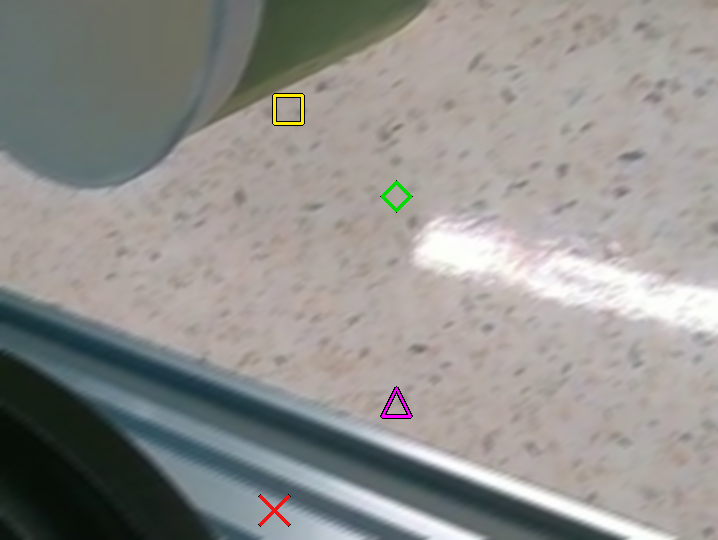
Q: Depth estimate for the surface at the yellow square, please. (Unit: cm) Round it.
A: Approximately 32 cm.
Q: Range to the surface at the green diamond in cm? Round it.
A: I'd estimate 30 cm.
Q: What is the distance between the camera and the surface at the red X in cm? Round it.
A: I'd say 37 cm.
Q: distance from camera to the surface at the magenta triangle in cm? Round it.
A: Close to 33 cm.
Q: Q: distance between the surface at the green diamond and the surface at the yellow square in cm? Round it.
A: The distance is about 4 cm.
